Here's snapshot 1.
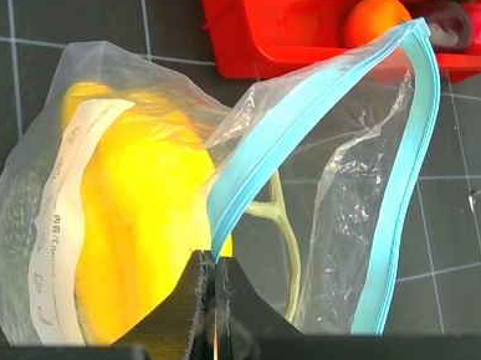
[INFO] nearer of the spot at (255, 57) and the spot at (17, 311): The spot at (17, 311).
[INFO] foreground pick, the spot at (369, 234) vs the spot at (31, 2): The spot at (369, 234).
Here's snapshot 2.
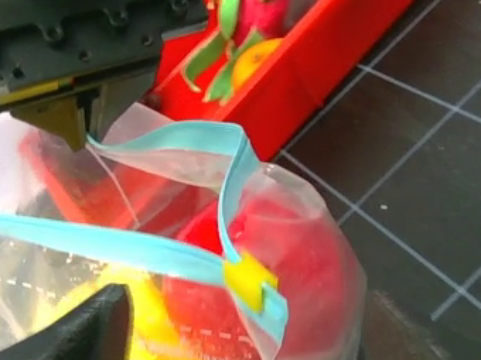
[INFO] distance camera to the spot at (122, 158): 23.4 centimeters.
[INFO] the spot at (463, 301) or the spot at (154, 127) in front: The spot at (154, 127).
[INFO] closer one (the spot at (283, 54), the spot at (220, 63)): The spot at (283, 54).
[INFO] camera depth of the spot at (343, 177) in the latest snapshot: 43.4 centimeters.
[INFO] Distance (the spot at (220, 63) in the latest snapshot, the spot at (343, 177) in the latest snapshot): 20.6 centimeters.
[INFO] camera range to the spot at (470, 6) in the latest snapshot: 47.2 centimeters.
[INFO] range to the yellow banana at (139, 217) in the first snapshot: 19.5 centimeters.
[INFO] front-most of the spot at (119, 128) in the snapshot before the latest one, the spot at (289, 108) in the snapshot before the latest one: The spot at (289, 108) in the snapshot before the latest one.
